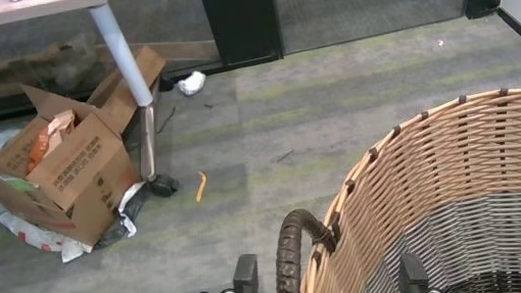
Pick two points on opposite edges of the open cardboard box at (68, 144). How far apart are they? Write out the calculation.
Actual size ~ 38.0 cm
Edges: (28, 124), (136, 178)
Size in pixels = sqrt((136 - 28)**2 + (178 - 124)**2) = 121 px
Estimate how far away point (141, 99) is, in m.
1.439
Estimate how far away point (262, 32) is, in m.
1.743
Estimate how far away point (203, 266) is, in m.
1.193
